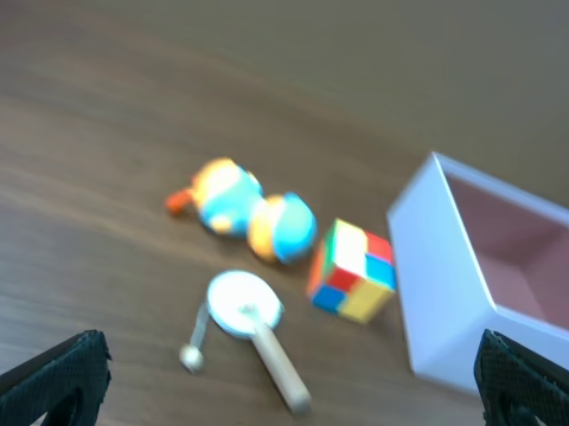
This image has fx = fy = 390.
| the colour cube near [352, 279] L-R distance from jaws (centimetres; count right as positive) | 4.4 |
| end effector advance needed to reach the colour cube near [352, 279] (centimetres) | 16.4 |
